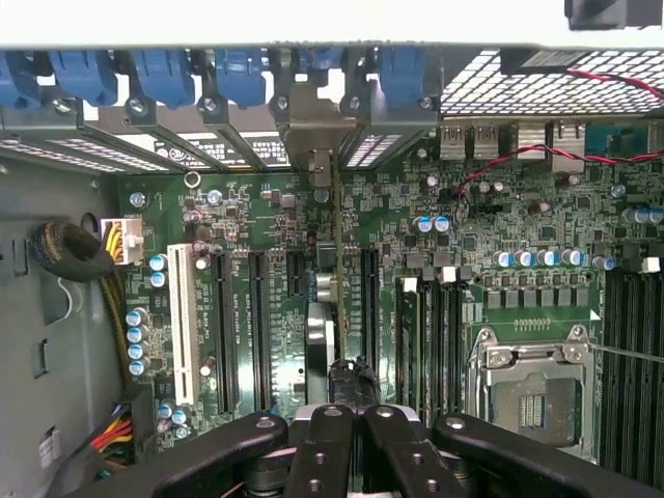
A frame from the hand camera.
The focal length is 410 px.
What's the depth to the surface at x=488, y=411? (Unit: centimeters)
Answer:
23.6 cm
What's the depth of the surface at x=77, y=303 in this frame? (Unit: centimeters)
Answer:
18.2 cm
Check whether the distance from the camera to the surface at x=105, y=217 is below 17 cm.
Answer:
nope
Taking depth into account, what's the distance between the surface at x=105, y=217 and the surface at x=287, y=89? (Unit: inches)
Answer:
6.0 in
